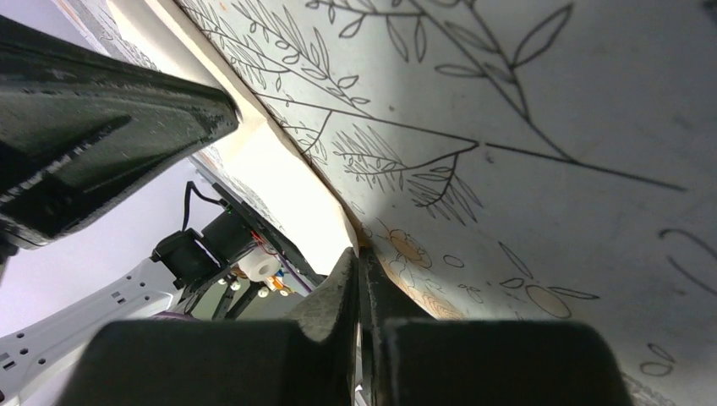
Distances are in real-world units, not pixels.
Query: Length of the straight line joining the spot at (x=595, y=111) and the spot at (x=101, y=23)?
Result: approx. 335 millimeters
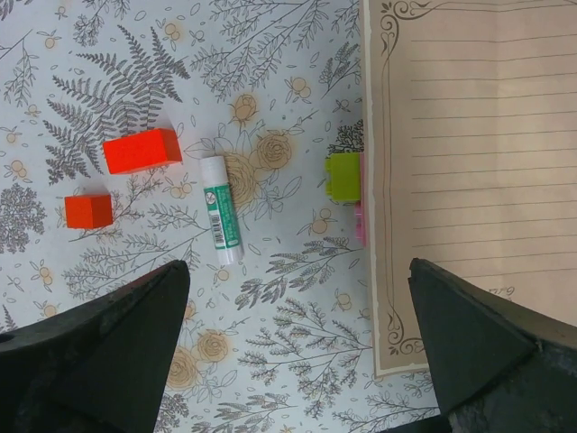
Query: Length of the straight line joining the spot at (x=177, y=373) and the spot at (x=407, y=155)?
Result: approx. 265 millimeters
